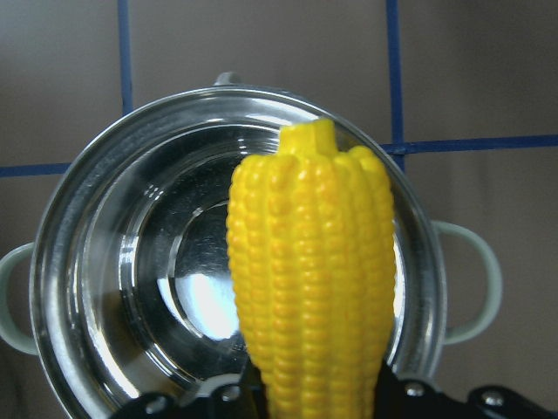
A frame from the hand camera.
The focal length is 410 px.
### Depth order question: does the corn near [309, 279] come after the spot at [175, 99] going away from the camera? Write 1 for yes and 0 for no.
0

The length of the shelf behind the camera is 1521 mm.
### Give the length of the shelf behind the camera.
1521 mm

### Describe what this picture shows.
A gripper holds a yellow ear of corn above a shiny metal pot with two pale handles, on a grey tiled surface with blue lines.

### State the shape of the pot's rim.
Round

